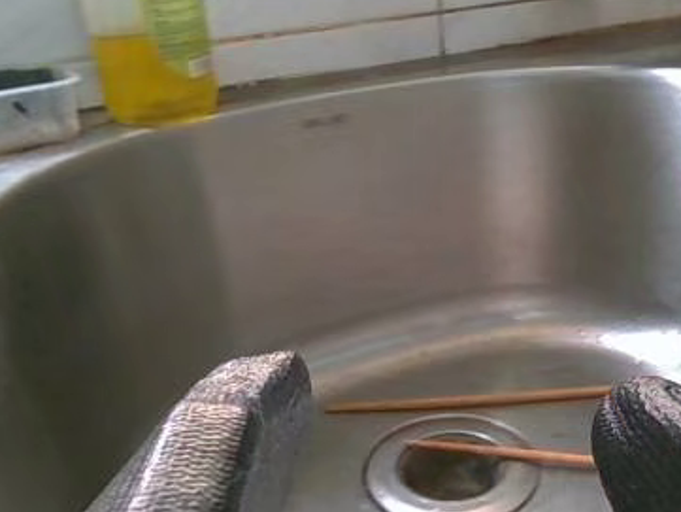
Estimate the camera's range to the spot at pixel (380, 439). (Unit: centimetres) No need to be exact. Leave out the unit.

47

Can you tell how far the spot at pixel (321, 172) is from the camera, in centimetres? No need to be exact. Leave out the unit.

50

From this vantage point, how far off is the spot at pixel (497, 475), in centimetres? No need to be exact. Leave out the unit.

43

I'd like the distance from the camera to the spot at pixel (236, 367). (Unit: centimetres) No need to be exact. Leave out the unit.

9

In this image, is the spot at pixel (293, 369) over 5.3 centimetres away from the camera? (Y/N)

Y

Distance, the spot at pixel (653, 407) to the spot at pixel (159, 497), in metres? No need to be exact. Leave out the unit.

0.05

